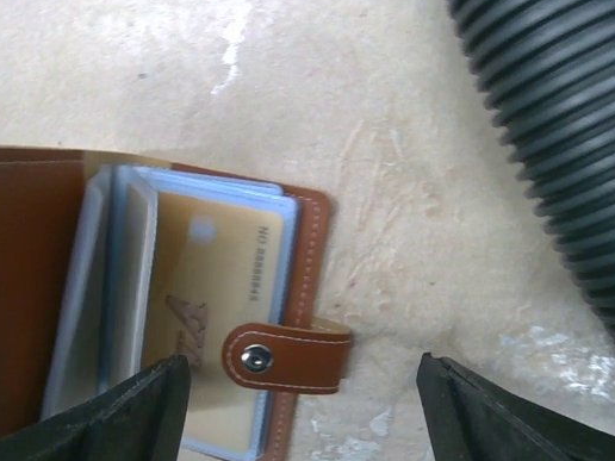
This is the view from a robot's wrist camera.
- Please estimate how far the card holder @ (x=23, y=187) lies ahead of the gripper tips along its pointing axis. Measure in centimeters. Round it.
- around 1 cm
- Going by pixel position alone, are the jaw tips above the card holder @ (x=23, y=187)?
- no
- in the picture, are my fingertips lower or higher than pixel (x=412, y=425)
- higher
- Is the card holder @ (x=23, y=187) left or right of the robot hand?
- left
